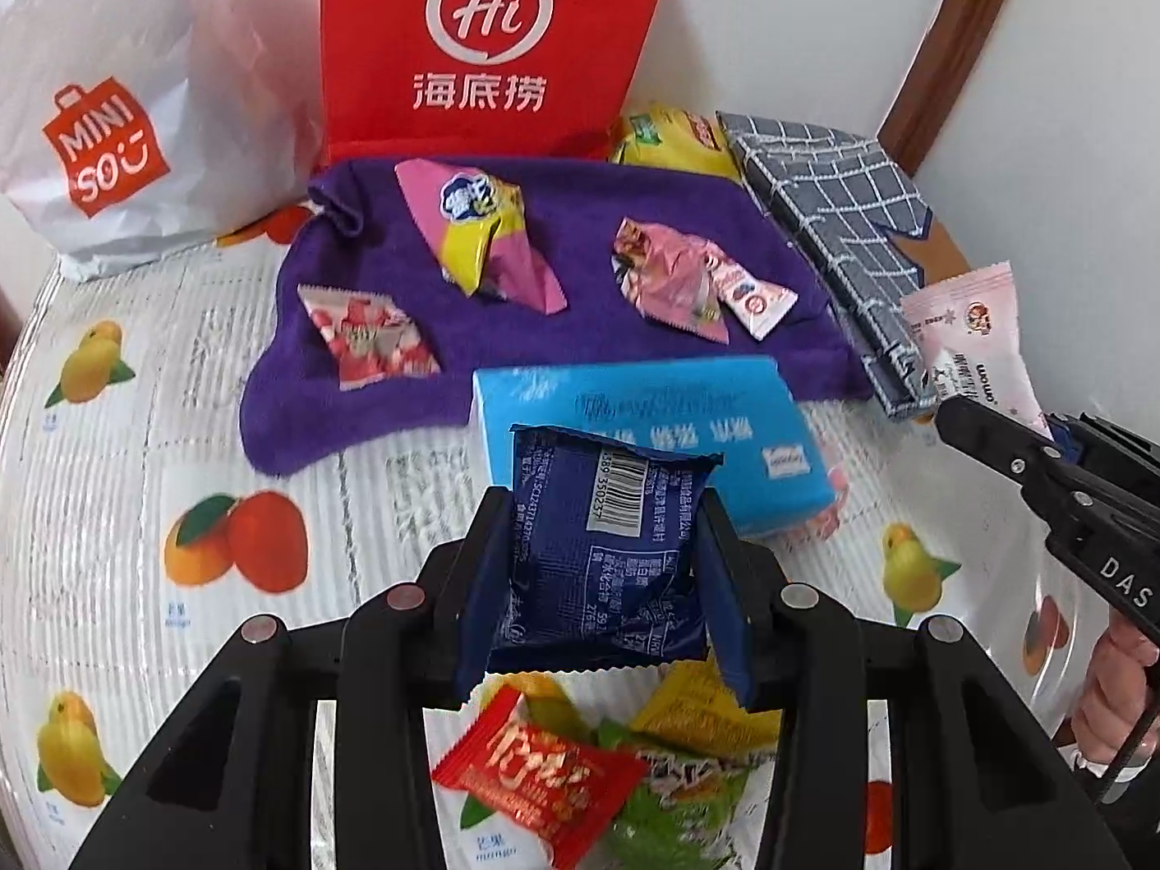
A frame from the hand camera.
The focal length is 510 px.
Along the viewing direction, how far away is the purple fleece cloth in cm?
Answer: 30.9 centimeters from the camera.
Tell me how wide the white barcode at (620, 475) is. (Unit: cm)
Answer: About 1.2 centimeters, judging by the image.
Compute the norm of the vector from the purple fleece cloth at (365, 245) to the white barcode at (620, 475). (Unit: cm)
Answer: Best guess: 27.5 centimeters.
